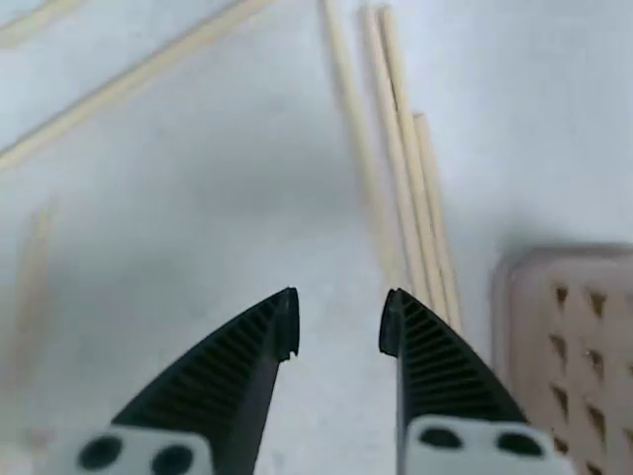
**Distance of the spot at pixel (x=481, y=235) relative to the spot at pixel (x=258, y=312)?
(A) 46.3 cm
(B) 21.7 cm
(C) 10.2 cm
(D) 98.5 cm**
(C) 10.2 cm

**Is the spot at pixel (x=82, y=358) nearer to the point the photo was taken from than the spot at pixel (x=258, y=312)?
(A) No
(B) Yes**
(A) No

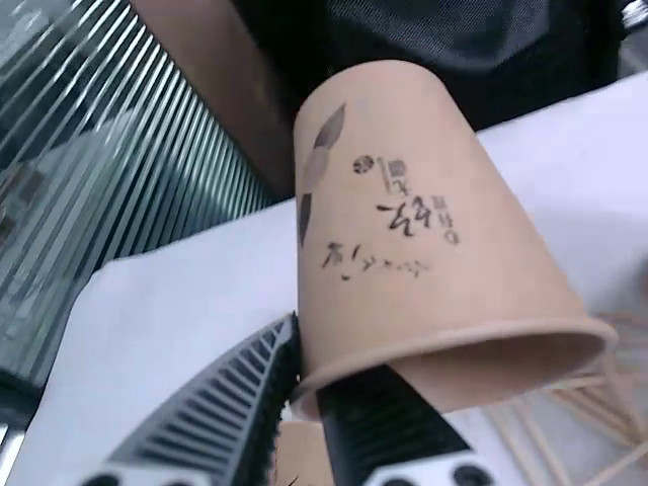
**Distance of the brown paper cup at (x=425, y=233) relative to the spot at pixel (x=91, y=304)?
(A) 118.3 cm
(B) 60.7 cm
(C) 230.4 cm
(D) 31.2 cm**
(B) 60.7 cm

**Is the spot at pixel (x=253, y=240) nearer to the point the photo was taken from than the brown paper cup at (x=425, y=233)?
(A) Yes
(B) No**
(B) No

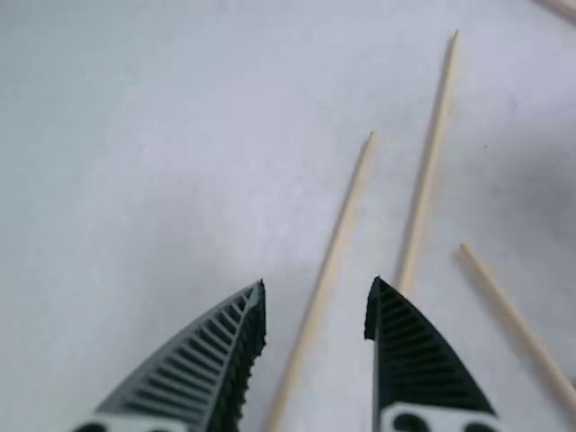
**Distance of the loose chopstick at (x=335, y=244) relative to the spot at pixel (x=458, y=186)?
(A) 6.6 cm
(B) 3.5 cm**
(A) 6.6 cm

**Is the loose chopstick at (x=335, y=244) nearer to the point the photo was taken from than the spot at pixel (x=312, y=85)?
(A) No
(B) Yes**
(B) Yes

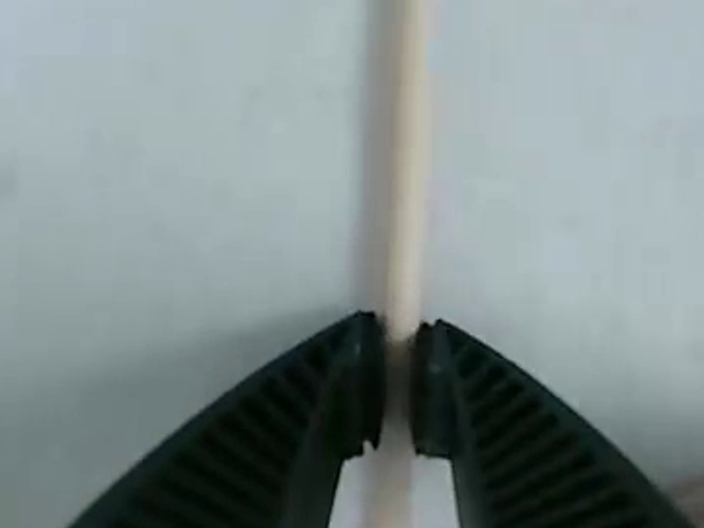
**Distance of the spot at pixel (x=69, y=51) relative to the thin chopstick at (x=416, y=67)?
(A) 46.5 cm
(B) 10.2 cm
(C) 21.8 cm
(D) 4.8 cm**
(D) 4.8 cm

